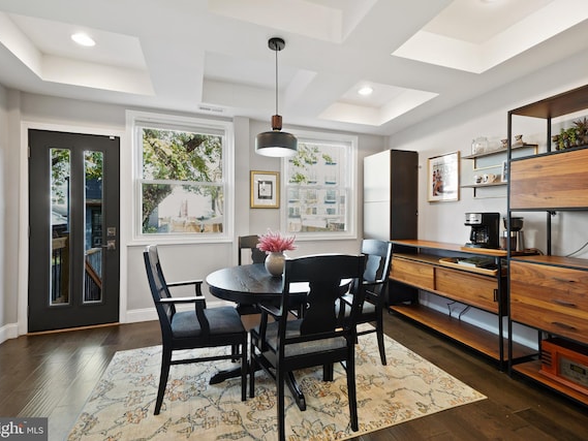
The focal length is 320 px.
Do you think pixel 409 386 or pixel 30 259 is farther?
pixel 30 259

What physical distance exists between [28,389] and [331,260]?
2432 millimetres

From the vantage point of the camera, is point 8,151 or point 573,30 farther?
point 8,151

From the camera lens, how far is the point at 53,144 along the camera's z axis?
140 inches

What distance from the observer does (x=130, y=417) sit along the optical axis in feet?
6.70

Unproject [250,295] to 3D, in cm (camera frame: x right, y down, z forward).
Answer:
(-28, 48, 204)

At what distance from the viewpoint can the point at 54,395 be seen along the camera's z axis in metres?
2.31

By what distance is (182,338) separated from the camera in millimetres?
2083

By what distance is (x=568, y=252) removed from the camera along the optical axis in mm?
2505

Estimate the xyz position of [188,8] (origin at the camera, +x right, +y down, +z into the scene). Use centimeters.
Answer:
(-67, -134, 203)

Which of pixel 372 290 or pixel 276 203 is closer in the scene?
pixel 372 290

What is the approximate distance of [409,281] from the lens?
3645 mm

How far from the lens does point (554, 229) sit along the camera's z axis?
8.56 feet

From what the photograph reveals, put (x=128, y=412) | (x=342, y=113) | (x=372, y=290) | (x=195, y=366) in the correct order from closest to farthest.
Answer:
(x=128, y=412) < (x=195, y=366) < (x=372, y=290) < (x=342, y=113)

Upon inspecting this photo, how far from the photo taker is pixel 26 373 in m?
2.62

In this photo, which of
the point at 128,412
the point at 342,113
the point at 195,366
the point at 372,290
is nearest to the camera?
the point at 128,412

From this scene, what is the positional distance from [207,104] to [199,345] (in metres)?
2.74

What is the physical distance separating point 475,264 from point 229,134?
3.29 m

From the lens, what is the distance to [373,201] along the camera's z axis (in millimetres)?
4565

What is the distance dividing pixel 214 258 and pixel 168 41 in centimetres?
255

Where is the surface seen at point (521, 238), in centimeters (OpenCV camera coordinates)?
(206, 16, 278)

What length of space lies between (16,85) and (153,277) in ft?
9.15

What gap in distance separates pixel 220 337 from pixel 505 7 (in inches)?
124
